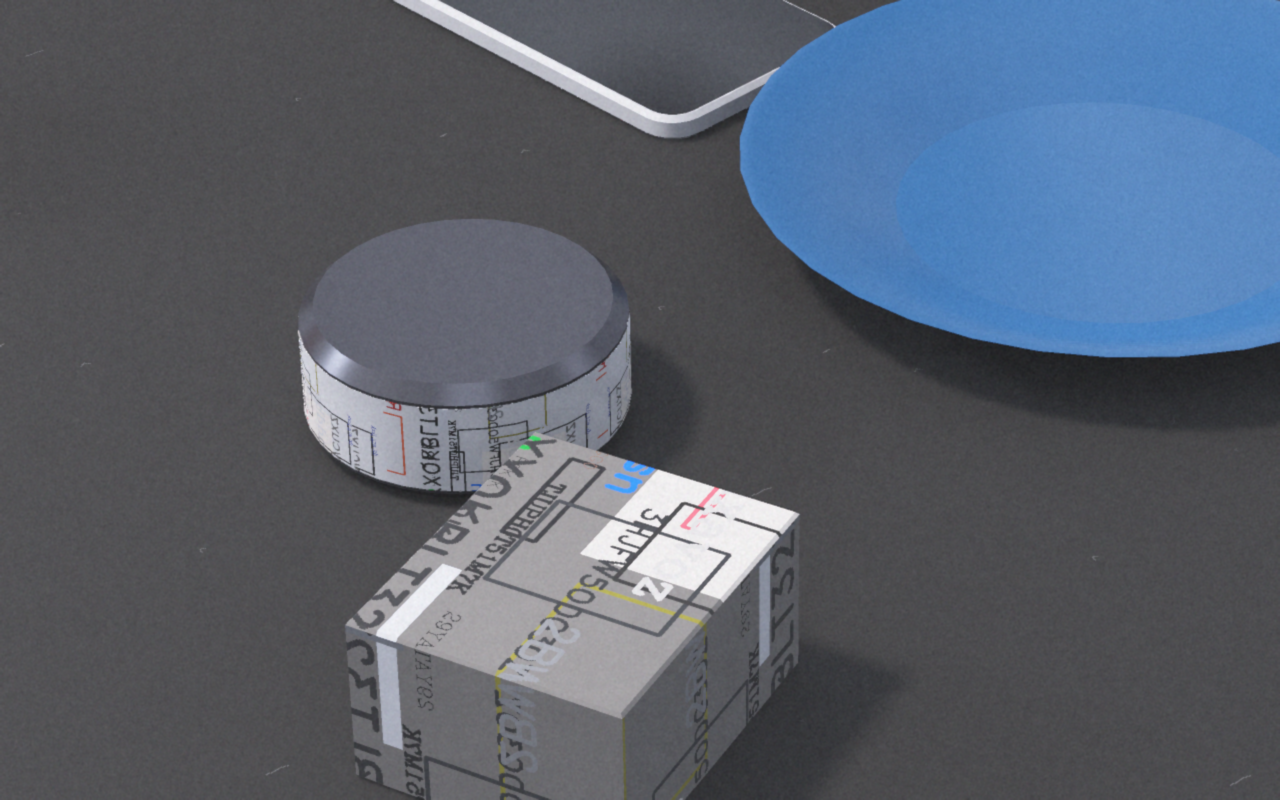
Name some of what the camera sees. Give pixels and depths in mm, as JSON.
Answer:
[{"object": "box", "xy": [575, 635], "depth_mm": 874}]

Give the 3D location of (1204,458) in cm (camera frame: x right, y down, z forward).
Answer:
(14.4, 1.5, 100.3)

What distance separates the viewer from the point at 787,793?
0.898 meters

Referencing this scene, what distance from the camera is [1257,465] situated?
3.283 feet

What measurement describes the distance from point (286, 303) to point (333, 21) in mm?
156

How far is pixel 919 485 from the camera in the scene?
0.996 metres

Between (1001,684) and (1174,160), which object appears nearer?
(1001,684)

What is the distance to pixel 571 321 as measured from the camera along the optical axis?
99.7 centimetres

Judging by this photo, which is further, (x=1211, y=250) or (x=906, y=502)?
(x=1211, y=250)

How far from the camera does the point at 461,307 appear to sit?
39.48 inches

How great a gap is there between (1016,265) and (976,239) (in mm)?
17

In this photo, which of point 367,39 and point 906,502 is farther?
point 367,39

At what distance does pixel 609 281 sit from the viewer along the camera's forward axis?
1.012 metres

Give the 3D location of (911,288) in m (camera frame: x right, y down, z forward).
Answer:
(0.073, -0.030, 1.049)

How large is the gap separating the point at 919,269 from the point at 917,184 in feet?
0.155

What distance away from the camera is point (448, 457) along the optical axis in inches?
38.69

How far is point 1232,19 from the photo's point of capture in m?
1.152

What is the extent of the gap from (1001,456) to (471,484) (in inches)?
5.37
